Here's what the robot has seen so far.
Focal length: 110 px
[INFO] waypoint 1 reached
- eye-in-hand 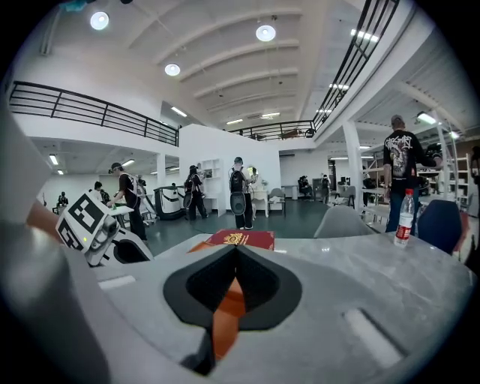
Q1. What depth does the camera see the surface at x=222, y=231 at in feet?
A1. 1.7 ft.

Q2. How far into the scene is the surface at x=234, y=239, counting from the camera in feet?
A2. 1.5 ft.

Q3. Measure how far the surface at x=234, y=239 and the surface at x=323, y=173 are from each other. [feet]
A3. 20.2 ft.

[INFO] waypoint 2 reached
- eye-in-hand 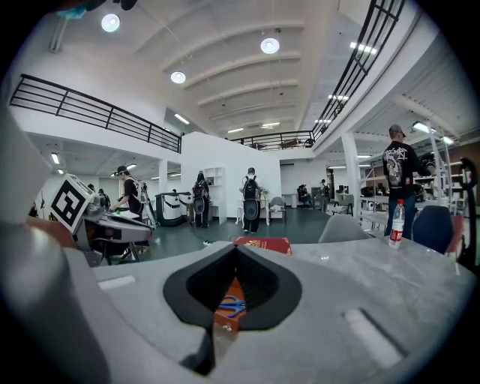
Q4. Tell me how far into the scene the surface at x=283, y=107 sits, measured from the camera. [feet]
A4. 18.7 ft.

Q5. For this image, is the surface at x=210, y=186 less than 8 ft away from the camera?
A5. No.

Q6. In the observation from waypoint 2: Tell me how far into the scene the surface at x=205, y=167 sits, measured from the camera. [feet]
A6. 13.5 ft.

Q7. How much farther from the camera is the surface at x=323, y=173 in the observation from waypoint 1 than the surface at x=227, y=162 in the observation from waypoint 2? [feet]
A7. 3.2 ft.

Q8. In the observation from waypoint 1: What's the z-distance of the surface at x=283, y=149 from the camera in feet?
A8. 14.6 ft.

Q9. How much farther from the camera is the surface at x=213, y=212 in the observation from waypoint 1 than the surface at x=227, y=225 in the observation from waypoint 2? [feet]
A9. 2.1 ft.

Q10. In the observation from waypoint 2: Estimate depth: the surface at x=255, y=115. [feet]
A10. 21.7 ft.

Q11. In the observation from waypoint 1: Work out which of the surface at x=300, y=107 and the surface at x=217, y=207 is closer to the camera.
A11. The surface at x=217, y=207.

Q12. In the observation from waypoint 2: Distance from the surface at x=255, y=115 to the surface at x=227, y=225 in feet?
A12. 22.9 ft.

